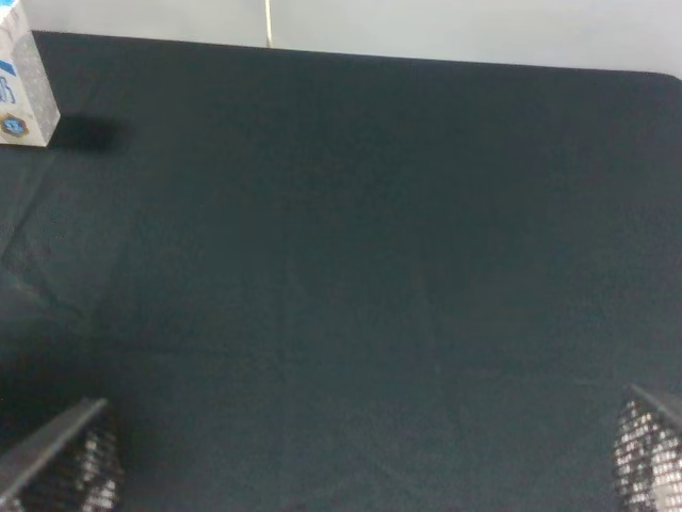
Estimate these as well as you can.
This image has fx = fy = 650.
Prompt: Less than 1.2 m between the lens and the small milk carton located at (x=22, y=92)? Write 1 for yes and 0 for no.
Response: 1

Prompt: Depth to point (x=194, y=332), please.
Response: 0.407 m

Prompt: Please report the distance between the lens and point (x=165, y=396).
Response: 0.378 m

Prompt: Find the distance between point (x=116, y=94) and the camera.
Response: 0.561 m

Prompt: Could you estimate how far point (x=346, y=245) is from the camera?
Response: 0.461 m

